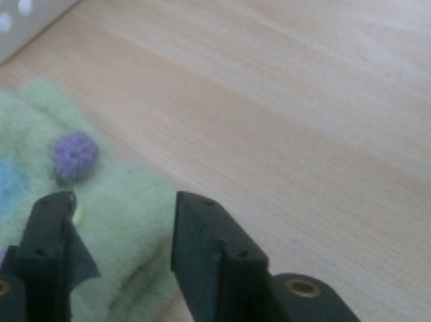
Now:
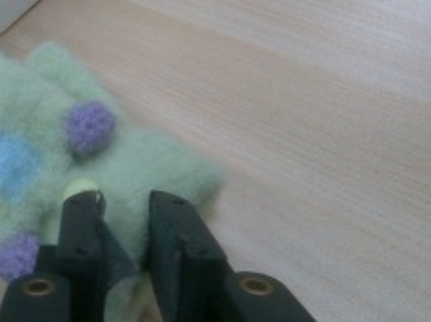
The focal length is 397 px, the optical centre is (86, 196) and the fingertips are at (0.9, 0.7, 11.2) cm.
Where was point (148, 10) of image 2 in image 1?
[147, 51]
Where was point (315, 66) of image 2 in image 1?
[304, 125]
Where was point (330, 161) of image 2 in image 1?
[313, 221]
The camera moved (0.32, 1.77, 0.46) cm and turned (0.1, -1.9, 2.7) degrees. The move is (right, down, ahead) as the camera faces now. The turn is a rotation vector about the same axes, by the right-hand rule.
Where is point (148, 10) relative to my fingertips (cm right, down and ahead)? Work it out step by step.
Same point in image 1: (147, 51)
Lens distortion: small
Without the rotation = (147, 51) rotated by (-0.1, 1.9, -2.7) degrees = (154, 48)
Disparity in y = 48 - 10 = 38 px
Pixels from centre = 48 - 196 = -148 px
Depth = (focal length * move down - pixels from centre * move ahead) / disparity = (397 * 1.77 - (-148) * 0.46) / 38 = (702.69 - (-68.08)) / 38 = 770.77 / 38 = 20.3 cm
Right of the camera = (x - centre x) * depth / focal length = (148 - 86) * 20.3 / 397 = 3.2 cm
Down from the camera = (y - centre y) * depth / focal length = (10 - 196) * 20.3 / 397 = -9.5 cm
From the fingertips = (right, down, depth) - fingertips = (3.2, -9.5, 20.3) - (0.9, 0.7, 11.2) = (2.3, -10.2, 9.1) cm
Between the fingers? no
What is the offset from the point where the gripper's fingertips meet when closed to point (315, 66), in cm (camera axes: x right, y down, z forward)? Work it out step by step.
Same point in image 1: (304, 125)
Lens distortion: small
Without the rotation = (304, 125) rotated by (-0.1, 1.9, -2.7) degrees = (318, 114)
Disparity in y = 114 - 66 = 48 px
Pixels from centre = 114 - 196 = -82 px
Depth = (focal length * move down - pixels from centre * move ahead) / disparity = (397 * 1.77 - (-82) * 0.46) / 48 = (702.69 - (-37.72)) / 48 = 740.41 / 48 = 15.4 cm
Right of the camera = (x - centre x) * depth / focal length = (315 - 86) * 15.4 / 397 = 8.9 cm
Down from the camera = (y - centre y) * depth / focal length = (66 - 196) * 15.4 / 397 = -5.0 cm
From the fingertips = (right, down, depth) - fingertips = (8.9, -5.0, 15.4) - (0.9, 0.7, 11.2) = (8.0, -5.7, 4.2) cm
Between the fingers? no
